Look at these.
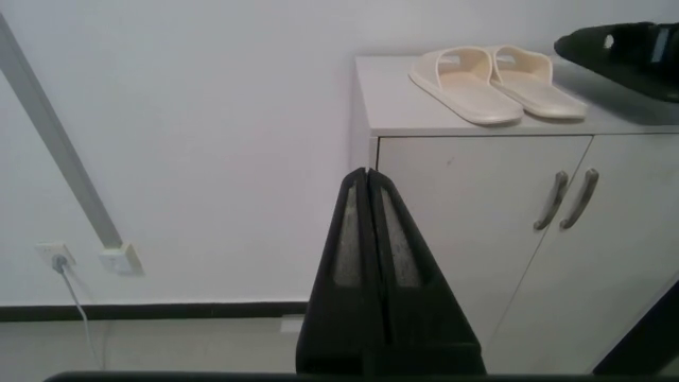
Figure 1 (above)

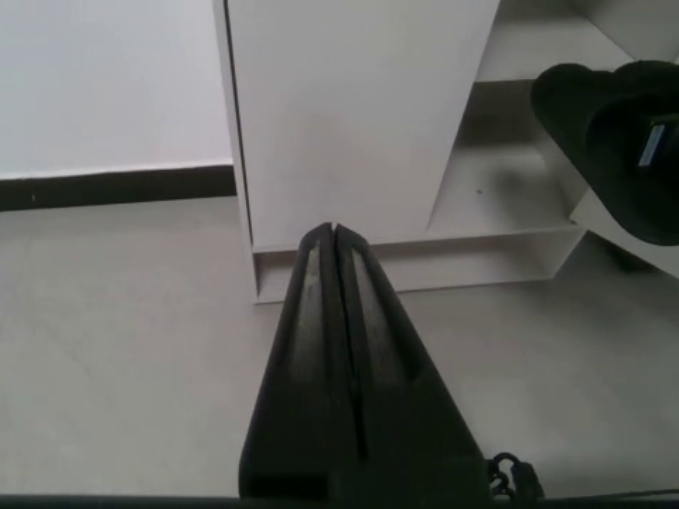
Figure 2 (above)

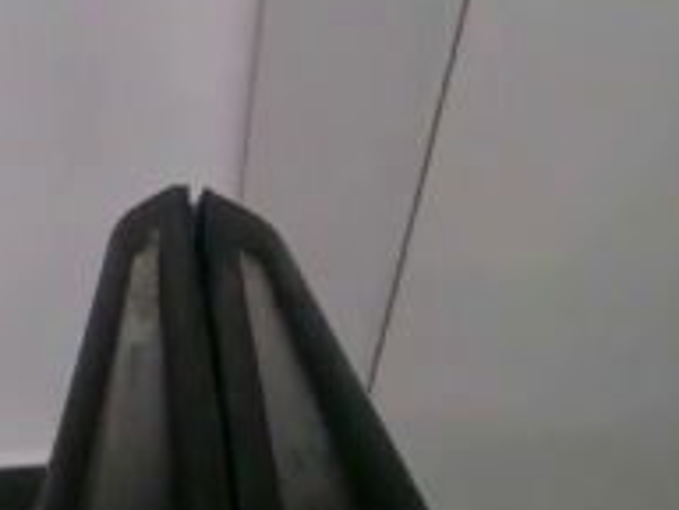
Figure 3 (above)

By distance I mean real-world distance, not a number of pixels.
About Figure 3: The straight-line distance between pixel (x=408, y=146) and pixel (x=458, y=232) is 6 cm.
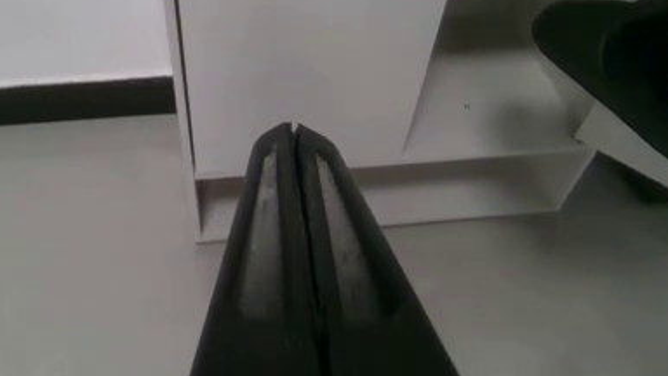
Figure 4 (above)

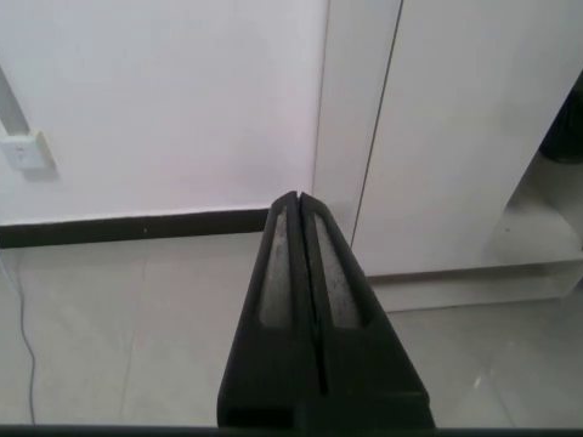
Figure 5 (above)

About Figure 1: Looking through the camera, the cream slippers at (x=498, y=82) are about 47 cm away.
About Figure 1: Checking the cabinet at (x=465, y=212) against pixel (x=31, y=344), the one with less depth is the cabinet at (x=465, y=212).
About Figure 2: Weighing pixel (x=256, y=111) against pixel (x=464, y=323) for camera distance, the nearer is pixel (x=256, y=111).
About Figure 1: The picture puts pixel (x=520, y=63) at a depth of 49 cm.
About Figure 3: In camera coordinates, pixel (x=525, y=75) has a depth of 52 cm.
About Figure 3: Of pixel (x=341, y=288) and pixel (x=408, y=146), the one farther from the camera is pixel (x=341, y=288).
